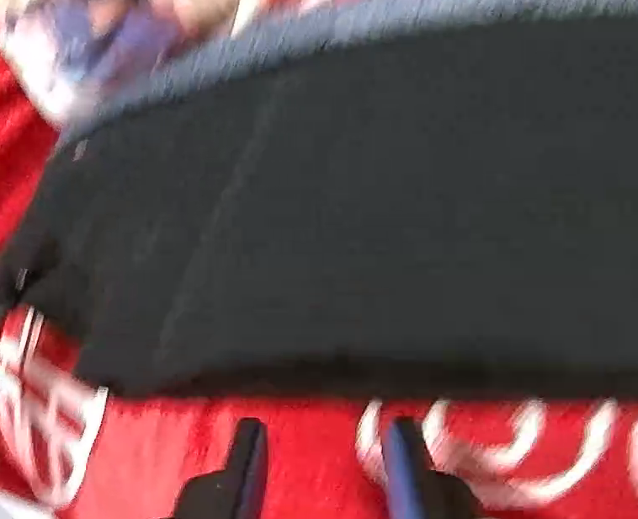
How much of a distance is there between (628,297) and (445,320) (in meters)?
0.05

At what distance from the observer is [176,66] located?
306 mm

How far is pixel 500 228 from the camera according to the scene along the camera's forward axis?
142 millimetres

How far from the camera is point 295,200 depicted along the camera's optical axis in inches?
7.91

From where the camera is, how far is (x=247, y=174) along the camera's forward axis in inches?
9.01

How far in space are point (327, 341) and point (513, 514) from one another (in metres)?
0.08

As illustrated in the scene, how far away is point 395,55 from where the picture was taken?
0.20 metres

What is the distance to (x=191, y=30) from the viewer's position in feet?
1.06

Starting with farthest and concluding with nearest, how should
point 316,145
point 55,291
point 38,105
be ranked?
point 38,105
point 55,291
point 316,145

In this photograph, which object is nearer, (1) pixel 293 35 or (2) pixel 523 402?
(2) pixel 523 402

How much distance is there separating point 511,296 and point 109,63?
1.187 feet

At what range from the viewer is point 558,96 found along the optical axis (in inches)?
5.80

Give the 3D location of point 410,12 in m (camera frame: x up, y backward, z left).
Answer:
(0.106, -0.201, -0.038)

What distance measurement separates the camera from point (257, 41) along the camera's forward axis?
25.9cm

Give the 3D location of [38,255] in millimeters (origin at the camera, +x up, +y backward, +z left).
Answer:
(5, -278, 168)

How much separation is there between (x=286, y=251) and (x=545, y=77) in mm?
111

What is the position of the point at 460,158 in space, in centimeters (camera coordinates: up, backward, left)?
(3.3, -16.1, -4.6)

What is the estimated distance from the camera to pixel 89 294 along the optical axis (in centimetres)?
28.3

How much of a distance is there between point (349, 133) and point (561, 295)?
10.7 cm

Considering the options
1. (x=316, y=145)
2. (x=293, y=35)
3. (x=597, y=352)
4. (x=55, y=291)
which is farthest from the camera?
(x=55, y=291)

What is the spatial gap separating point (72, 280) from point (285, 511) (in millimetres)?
217

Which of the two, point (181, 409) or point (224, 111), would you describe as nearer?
point (181, 409)

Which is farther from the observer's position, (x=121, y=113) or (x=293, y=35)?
(x=121, y=113)
